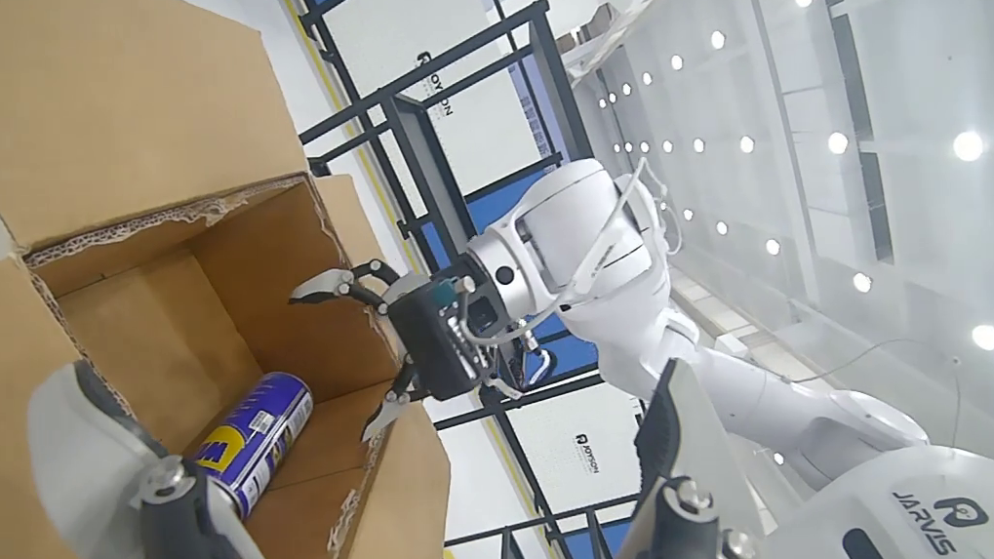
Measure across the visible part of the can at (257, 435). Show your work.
Real size: about 6.0 cm
Opposite edges: (230, 411), (283, 457)
Size in pixels = sqrt((283 - 230)^2 + (457 - 411)^2) = 70 px
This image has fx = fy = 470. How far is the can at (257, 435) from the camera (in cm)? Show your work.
Depth = focal length * real size / size in pixels = 470 * 6.0 / 70 = 40.3 cm
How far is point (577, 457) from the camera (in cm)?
341.7
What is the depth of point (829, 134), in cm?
402.7
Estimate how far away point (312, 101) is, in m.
2.600
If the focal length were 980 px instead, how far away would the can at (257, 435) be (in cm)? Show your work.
Depth = focal length * real size / size in pixels = 980 * 6.0 / 70 = 84.0 cm
